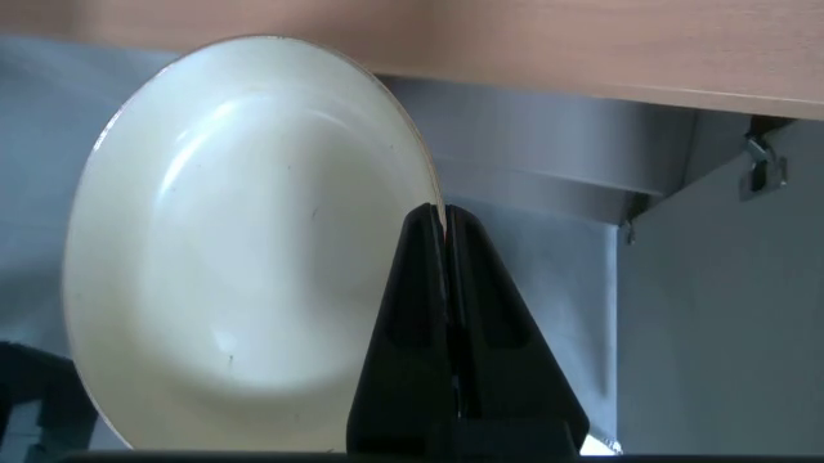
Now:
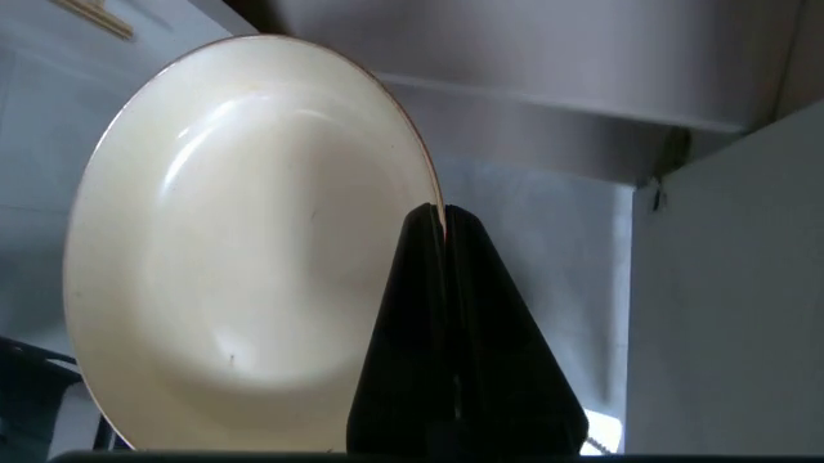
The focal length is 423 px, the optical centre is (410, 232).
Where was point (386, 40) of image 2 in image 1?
[439, 136]
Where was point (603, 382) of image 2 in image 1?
[601, 378]
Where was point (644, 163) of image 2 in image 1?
[621, 208]
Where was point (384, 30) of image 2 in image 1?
[437, 130]
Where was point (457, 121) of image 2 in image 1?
[480, 176]
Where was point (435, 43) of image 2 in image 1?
[471, 139]
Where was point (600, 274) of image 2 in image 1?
[594, 292]
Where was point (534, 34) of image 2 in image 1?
[534, 135]
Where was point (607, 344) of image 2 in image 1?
[602, 348]
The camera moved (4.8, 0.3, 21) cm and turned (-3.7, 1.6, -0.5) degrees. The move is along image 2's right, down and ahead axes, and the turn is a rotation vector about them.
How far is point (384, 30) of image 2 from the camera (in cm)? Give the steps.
In image 1: (437, 130)
Lens distortion: small
Without the rotation = (437, 130) rotated by (3.7, -1.6, 0.5) degrees = (427, 101)
Parallax in y = 101 - 30 = 71 px
Pixels from centre = 101 - 232 = -131 px
Depth = (focal length × move down - pixels from centre × move ahead) / parallax = (423 × 0.3 - (-131) × 21) / 71 = (126.9 - (-2751)) / 71 = 2877.9 / 71 = 40.5 cm
